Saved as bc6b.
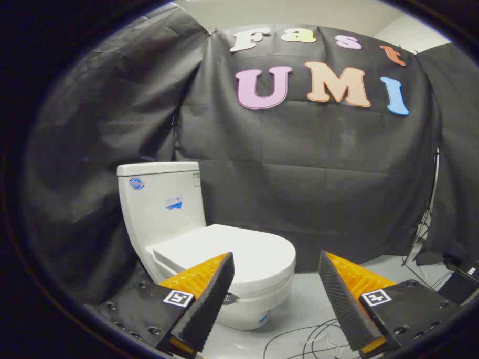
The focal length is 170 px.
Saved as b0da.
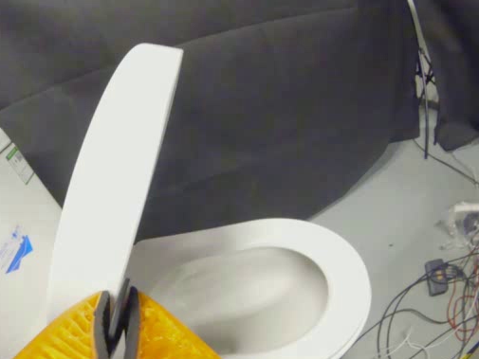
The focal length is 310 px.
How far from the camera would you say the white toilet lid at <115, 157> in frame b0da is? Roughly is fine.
118mm
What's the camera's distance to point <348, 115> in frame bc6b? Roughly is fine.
618mm
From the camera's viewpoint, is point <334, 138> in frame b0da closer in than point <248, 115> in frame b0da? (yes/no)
no
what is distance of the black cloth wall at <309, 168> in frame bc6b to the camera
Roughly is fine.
676mm
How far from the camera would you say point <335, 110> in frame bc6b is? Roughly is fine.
634mm
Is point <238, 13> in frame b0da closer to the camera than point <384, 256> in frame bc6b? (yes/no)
yes
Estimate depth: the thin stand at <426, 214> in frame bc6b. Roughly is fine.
512mm
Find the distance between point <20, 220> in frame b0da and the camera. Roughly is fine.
287mm
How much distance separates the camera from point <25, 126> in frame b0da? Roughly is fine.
453mm
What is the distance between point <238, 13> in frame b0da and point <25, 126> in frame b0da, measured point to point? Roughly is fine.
480mm
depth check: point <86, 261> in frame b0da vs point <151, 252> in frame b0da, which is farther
point <151, 252> in frame b0da
